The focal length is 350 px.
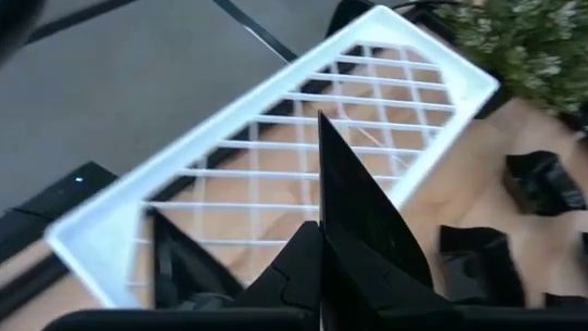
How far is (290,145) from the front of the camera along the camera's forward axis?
10.25 inches

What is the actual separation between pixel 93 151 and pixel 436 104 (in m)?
1.321

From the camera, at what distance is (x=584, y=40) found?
0.360 metres

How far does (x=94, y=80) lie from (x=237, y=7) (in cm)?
83.1

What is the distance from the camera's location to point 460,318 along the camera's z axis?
35mm

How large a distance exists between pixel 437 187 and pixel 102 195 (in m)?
0.379

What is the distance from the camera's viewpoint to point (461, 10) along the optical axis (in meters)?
0.424

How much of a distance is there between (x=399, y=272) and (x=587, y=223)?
1.752 ft

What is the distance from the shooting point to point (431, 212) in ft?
1.391

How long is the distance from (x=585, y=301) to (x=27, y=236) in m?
0.859

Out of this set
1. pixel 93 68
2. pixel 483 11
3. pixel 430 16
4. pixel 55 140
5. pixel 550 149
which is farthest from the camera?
pixel 93 68

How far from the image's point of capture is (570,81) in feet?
1.269

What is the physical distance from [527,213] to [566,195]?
4.7cm

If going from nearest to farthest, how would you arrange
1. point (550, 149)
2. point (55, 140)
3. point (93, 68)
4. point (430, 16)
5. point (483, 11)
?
1. point (483, 11)
2. point (550, 149)
3. point (430, 16)
4. point (55, 140)
5. point (93, 68)

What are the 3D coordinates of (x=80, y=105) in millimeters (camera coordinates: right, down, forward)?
(-849, -237, 1390)

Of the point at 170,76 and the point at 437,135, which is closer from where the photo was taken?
the point at 437,135

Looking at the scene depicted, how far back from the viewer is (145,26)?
5.534 ft

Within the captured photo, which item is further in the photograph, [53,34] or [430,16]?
[53,34]

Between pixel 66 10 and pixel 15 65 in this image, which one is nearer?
pixel 15 65

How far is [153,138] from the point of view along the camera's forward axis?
4.500 ft

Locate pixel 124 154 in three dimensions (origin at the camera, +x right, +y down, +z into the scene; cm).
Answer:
(-63.8, -4.0, 131.2)

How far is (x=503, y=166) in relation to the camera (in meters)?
0.482

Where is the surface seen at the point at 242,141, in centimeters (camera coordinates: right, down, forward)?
(-3.8, -1.7, 26.0)
